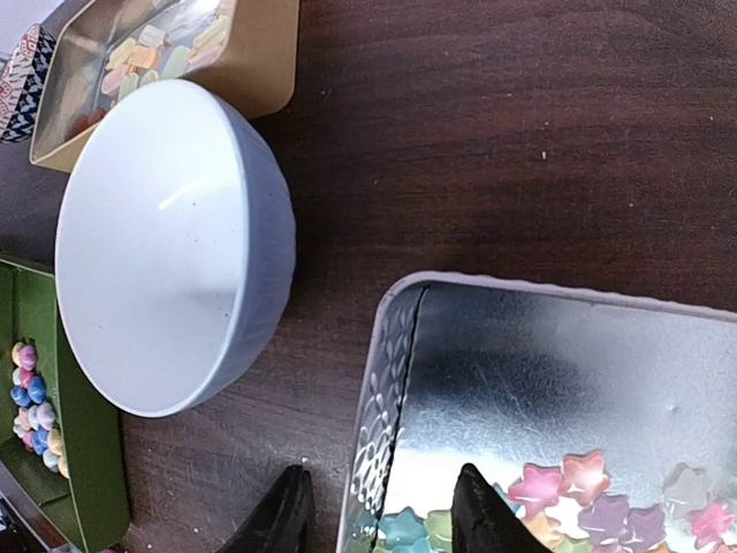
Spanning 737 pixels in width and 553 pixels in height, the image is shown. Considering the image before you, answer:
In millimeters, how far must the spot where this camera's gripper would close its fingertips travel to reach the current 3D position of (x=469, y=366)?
59

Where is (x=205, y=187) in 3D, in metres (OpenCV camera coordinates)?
(-0.073, -0.037, 0.155)

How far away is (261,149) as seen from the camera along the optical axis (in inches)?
4.46

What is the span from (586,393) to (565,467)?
3.0cm

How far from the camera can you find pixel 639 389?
0.12 m

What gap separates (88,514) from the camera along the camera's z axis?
168mm

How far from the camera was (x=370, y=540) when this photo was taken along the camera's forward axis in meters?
0.14

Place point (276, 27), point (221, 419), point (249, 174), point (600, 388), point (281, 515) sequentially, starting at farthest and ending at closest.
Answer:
point (221, 419) > point (276, 27) > point (600, 388) > point (249, 174) > point (281, 515)

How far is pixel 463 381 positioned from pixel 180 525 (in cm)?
20.4

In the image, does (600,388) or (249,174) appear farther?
(600,388)

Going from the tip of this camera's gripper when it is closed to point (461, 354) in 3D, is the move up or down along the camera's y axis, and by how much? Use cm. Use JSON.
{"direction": "up", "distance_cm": 2.5}

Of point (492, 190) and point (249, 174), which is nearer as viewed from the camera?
point (249, 174)

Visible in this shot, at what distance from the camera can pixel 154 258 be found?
0.16 meters

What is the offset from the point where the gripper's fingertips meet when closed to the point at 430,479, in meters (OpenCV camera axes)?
(0.020, 0.026, 0.046)

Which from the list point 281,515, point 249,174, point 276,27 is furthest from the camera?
point 276,27

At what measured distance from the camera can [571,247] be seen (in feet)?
0.42

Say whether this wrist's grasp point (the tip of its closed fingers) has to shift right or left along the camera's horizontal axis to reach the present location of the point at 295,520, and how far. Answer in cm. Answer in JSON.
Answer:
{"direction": "left", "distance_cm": 2.0}

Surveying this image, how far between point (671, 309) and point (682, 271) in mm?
15

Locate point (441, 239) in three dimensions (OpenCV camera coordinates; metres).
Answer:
(0.025, -0.013, 0.144)

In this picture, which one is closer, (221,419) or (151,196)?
(151,196)

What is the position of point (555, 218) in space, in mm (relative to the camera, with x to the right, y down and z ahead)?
(65, -20, 130)

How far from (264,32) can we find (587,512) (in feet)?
0.77

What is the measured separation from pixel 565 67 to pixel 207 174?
5.99 inches

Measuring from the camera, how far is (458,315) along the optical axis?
139 millimetres

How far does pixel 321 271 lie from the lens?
0.16 m

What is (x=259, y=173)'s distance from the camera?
104 mm

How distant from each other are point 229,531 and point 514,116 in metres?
0.25
